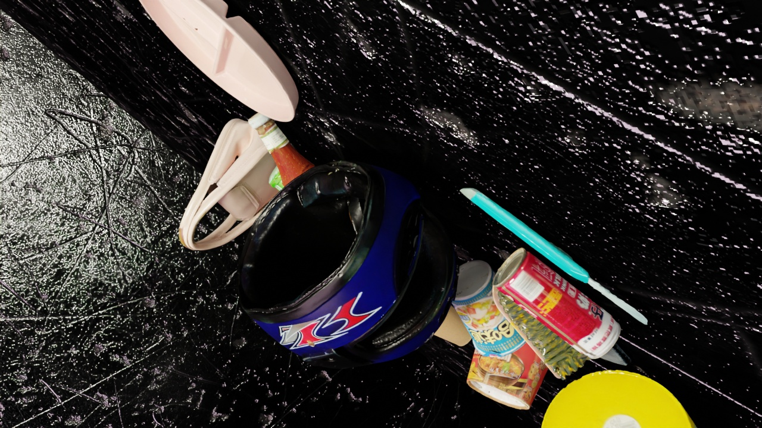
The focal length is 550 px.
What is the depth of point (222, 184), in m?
0.899
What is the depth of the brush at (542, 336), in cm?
65.8
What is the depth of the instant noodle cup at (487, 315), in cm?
75.1
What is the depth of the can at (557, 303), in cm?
59.1
